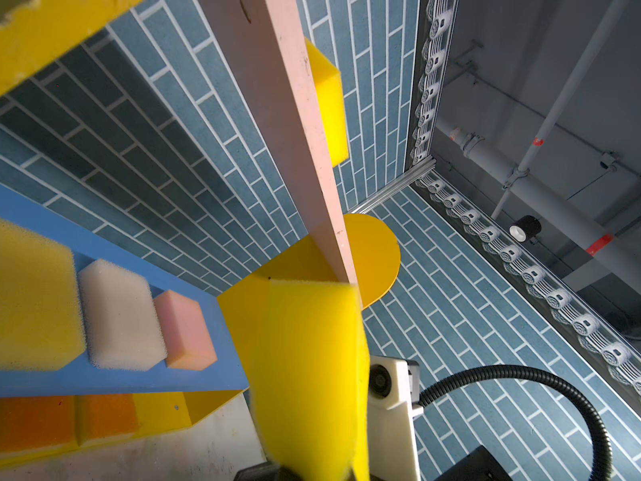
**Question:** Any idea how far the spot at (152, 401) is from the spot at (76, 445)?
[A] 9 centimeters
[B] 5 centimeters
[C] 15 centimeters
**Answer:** C

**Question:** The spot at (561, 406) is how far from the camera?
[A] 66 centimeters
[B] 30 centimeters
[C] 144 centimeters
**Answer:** A

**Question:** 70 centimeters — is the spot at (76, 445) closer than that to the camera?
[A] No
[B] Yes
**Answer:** B

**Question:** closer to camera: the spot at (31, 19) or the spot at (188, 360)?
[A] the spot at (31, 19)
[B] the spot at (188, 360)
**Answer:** A

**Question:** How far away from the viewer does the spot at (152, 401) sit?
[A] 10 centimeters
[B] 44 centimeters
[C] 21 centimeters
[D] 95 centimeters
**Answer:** B

